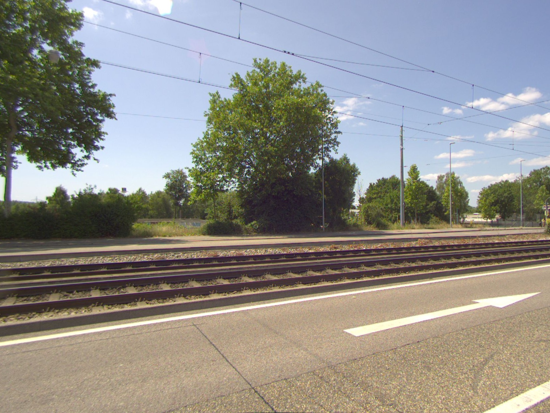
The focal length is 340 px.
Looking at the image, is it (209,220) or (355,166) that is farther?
(355,166)

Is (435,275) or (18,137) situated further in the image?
(18,137)

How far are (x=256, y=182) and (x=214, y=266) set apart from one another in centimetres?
2170

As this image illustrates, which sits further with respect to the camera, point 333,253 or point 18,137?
point 18,137

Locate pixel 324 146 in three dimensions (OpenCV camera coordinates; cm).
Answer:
(462, -531, 3120)

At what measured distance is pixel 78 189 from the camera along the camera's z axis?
76.6ft

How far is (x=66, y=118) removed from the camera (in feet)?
73.0

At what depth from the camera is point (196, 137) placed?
28.0 metres

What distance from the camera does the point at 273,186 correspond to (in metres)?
29.3

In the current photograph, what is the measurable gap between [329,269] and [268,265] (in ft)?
5.69

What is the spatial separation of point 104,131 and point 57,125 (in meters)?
4.10

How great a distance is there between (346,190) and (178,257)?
26833 millimetres

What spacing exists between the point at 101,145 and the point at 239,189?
40.9ft

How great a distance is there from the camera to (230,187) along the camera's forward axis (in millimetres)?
34703

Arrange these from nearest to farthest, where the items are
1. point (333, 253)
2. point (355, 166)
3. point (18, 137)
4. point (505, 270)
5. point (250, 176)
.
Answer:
point (505, 270) → point (333, 253) → point (18, 137) → point (250, 176) → point (355, 166)

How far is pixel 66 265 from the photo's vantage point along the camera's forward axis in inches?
368

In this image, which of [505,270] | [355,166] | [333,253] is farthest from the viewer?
[355,166]

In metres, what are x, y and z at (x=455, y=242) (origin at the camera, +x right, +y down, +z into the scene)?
(9.83, 1.86, 18.30)

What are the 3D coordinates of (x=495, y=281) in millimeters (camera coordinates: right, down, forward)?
(4814, 1561, 7293)

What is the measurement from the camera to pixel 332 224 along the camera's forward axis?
33.3 metres

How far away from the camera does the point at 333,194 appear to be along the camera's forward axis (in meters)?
34.3

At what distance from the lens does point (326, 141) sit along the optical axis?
104 ft

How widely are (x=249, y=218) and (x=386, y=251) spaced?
67.2 feet
